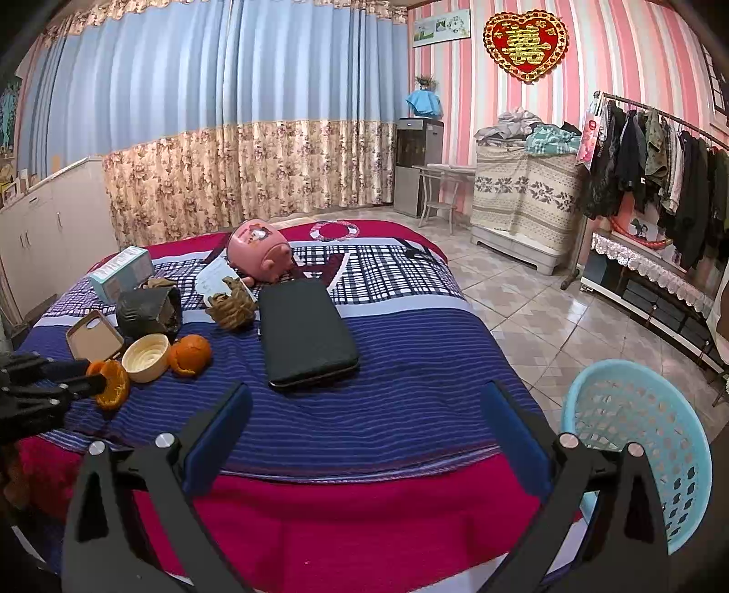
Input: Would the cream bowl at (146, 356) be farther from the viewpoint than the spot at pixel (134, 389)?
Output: Yes
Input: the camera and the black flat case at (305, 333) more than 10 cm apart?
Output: Yes
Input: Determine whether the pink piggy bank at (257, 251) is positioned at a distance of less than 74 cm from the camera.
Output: Yes
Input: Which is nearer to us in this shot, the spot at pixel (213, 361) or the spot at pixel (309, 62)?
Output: spot at pixel (213, 361)
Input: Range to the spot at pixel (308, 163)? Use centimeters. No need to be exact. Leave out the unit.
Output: 238
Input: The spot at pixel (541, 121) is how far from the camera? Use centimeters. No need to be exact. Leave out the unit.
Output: 145
